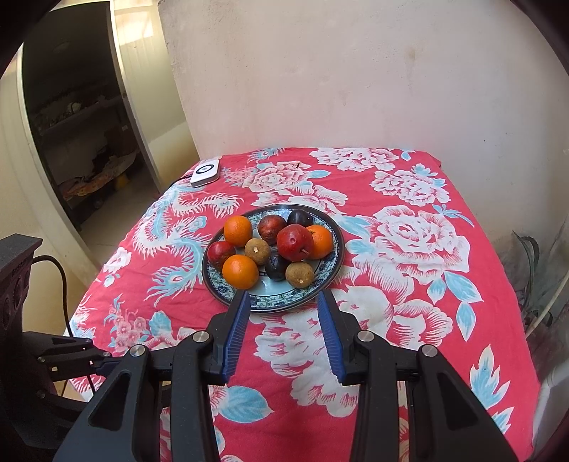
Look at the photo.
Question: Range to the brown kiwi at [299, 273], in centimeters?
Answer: Roughly 18.3 cm

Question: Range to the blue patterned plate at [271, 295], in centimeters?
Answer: Roughly 19.3 cm

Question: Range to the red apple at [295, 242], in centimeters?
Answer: Roughly 17.7 cm

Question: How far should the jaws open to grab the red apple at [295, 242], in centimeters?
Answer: Roughly 3.0 cm

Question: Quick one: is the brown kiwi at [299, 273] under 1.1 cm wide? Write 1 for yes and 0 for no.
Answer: 0

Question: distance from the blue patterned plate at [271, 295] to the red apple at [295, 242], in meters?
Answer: Roughly 0.055 m

